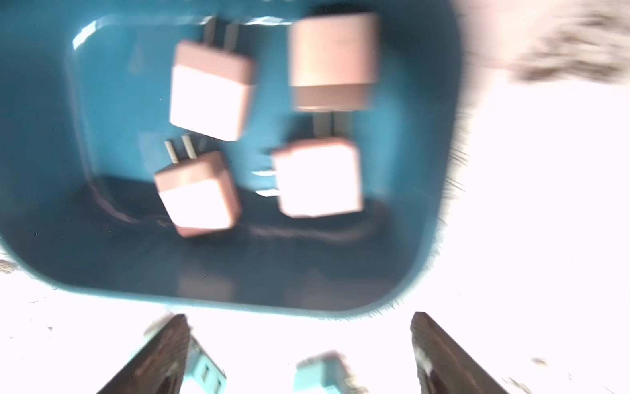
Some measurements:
### Please report the distance between the lens and pixel (472, 286).
214 mm.

### Which is more close to camera, pixel (190, 64) or pixel (588, 122)?
Pixel (190, 64).

### Estimate how far from the lens pixel (49, 194) is.
167 mm.

### So how far away from us is pixel (151, 283) in this picture?
158 mm.

### What distance is pixel (347, 220) from the camera at?
199 mm.

